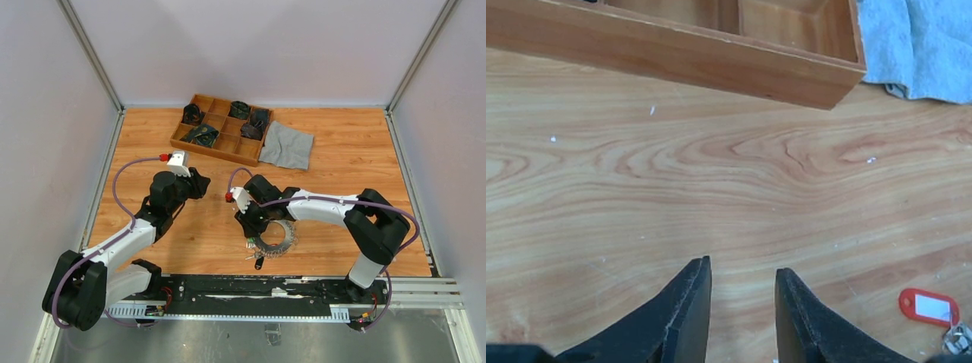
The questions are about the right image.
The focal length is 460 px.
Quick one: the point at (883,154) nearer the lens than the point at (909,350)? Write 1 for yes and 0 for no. 0
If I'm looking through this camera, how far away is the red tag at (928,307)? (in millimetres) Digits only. 309
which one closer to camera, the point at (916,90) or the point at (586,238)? point at (586,238)
